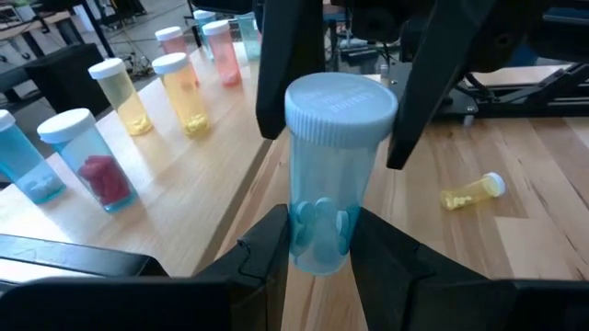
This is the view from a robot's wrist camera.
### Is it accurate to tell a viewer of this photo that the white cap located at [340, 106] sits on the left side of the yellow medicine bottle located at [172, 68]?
No.

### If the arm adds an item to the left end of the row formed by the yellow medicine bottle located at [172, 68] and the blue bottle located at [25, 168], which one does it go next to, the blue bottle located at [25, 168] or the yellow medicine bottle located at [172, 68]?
The blue bottle.

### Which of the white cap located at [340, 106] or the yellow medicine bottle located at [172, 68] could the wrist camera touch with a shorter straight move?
The white cap.

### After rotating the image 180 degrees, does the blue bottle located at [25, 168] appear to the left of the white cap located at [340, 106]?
No.

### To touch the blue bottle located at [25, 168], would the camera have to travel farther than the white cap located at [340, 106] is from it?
Yes.

